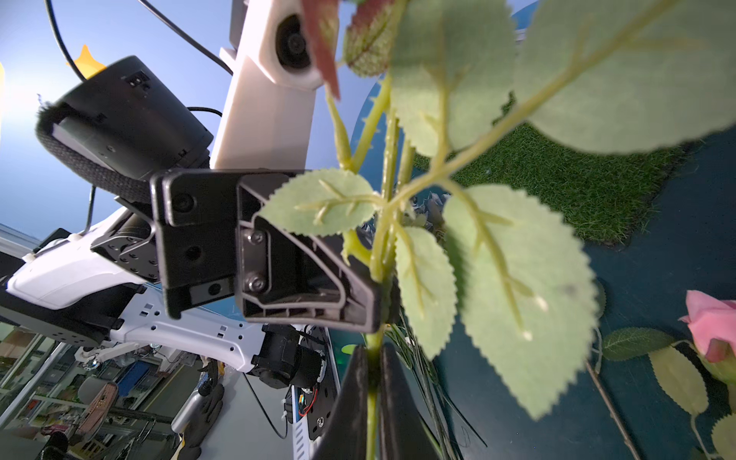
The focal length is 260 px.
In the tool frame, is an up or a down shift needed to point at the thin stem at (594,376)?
Down.
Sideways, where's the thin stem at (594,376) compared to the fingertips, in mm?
223 millimetres right.
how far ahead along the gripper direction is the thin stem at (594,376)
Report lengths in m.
About 0.102 metres.
